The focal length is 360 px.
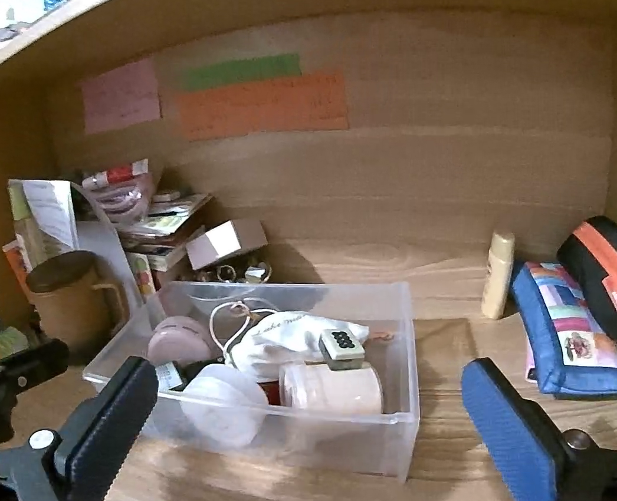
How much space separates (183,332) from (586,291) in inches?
14.93

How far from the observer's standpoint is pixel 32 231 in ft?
1.18

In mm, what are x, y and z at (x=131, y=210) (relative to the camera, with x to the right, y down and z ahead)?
(-204, -48, 385)

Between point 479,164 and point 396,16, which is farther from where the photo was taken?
point 479,164

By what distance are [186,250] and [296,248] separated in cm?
13.7

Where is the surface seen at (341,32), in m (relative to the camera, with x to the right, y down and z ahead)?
(0.035, -0.234, 0.340)

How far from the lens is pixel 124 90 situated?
420mm

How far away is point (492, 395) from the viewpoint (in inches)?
3.28

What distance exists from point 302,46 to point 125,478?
452 mm

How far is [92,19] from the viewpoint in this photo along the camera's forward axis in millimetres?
199

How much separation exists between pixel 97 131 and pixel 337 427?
19.78 inches

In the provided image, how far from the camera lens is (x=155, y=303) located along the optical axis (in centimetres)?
35.5

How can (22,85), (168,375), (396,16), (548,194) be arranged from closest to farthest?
1. (168,375)
2. (396,16)
3. (548,194)
4. (22,85)

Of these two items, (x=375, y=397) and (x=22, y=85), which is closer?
(x=375, y=397)

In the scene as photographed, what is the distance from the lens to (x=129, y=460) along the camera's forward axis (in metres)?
0.25

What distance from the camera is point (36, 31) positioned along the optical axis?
18.2 cm

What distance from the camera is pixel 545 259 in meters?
0.38

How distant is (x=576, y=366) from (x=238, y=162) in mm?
417

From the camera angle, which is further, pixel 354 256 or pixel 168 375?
pixel 354 256

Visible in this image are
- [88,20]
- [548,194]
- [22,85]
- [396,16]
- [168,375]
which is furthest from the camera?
[22,85]

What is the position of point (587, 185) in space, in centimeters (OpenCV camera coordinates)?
(32.7, -7.9, 33.1)

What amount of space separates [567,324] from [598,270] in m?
0.06

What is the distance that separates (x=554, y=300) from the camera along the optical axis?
0.29 meters
